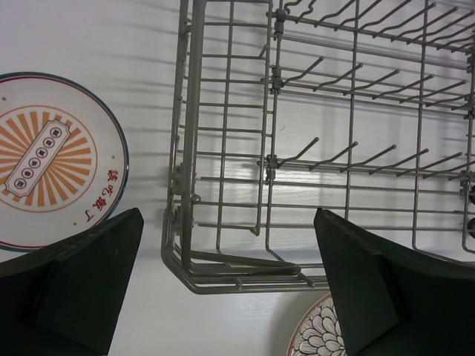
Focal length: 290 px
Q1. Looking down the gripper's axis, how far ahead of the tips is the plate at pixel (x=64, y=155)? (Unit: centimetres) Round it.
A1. Roughly 15 centimetres

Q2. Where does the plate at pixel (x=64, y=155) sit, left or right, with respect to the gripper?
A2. Left

